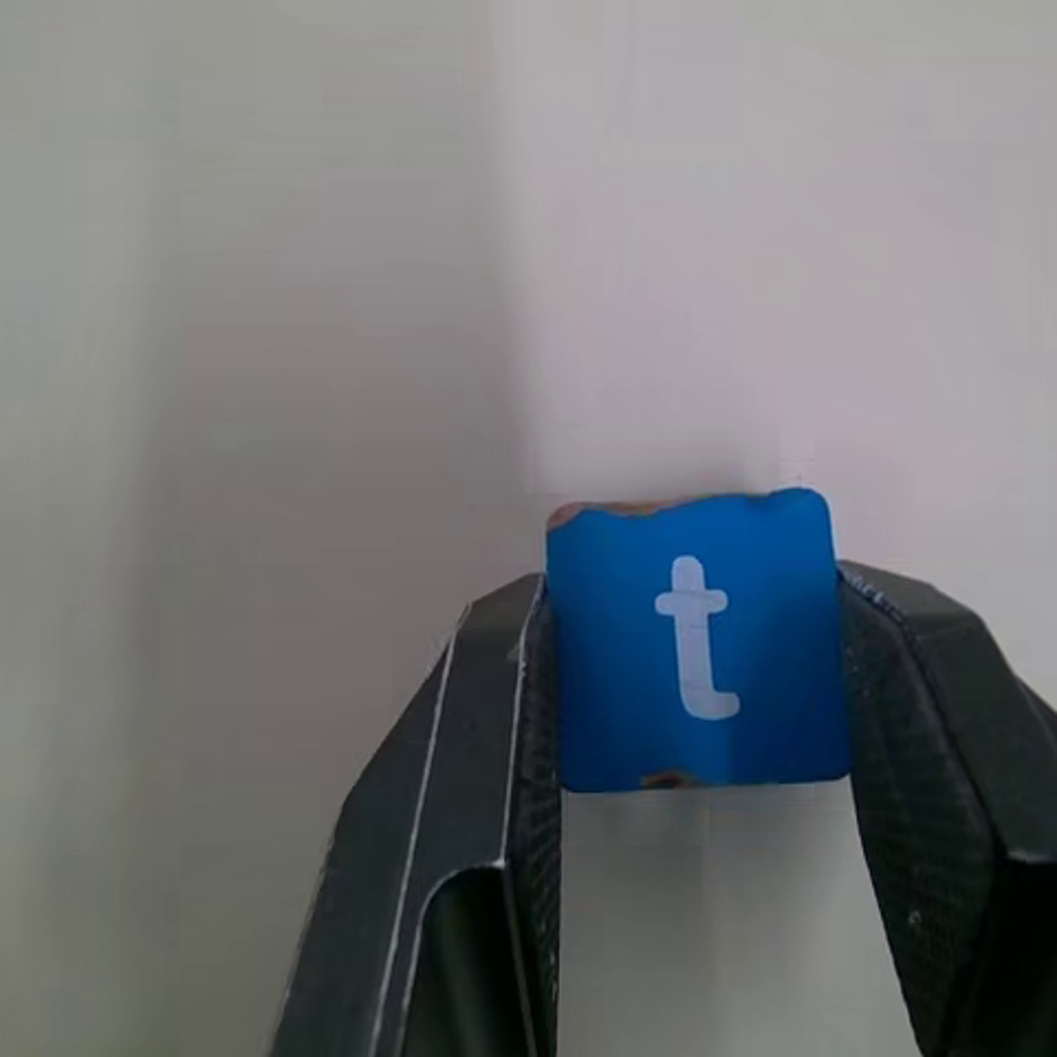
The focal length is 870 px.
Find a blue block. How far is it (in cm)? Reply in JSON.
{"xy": [694, 606], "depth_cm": 9.2}
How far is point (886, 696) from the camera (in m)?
0.08
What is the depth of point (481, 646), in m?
0.08
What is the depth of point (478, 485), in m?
0.11
